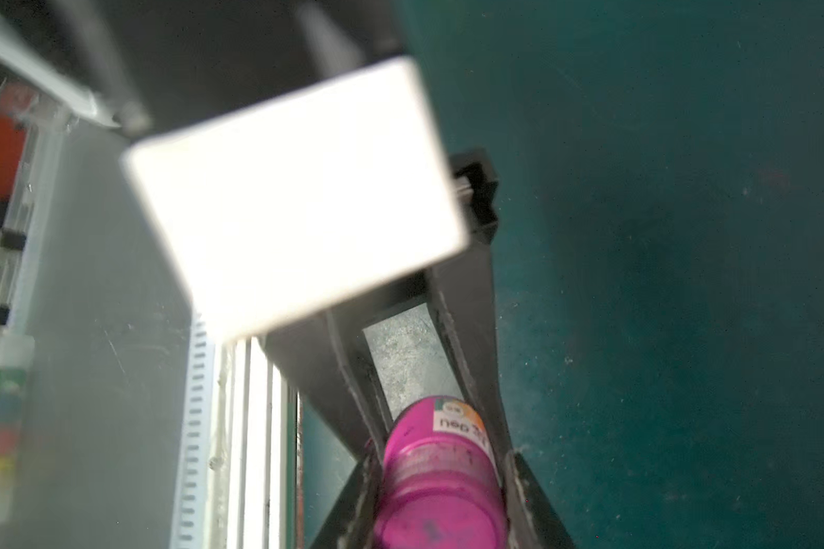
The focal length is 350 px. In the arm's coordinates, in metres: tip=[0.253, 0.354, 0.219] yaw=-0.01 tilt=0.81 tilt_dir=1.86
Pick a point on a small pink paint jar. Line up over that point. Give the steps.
Small pink paint jar: pixel (439, 520)
Going straight down, the gripper lands at: (435, 474)
Offset right in the picture ~ 0.005 m
Offset up in the picture ~ -0.006 m
Picture right, in the arm's axes = (cos(yaw), sin(yaw)) = (cos(-0.01), sin(-0.01)) = (1.000, -0.010)
Picture up, in the arm's axes = (-sin(yaw), cos(yaw)) = (0.010, 1.000)
Move = offset right * picture right + offset up * picture up = 0.005 * (1.000, -0.010) + (-0.006) * (0.010, 1.000) = (0.005, -0.006) m
New position = tip + move = (0.253, 0.354) + (0.005, -0.006) = (0.258, 0.348) m
Distance to move = sqrt(0.005**2 + (-0.006)**2) = 0.008 m
Lined up before moving (within 0.02 m)? 0.008 < 0.02, so yes
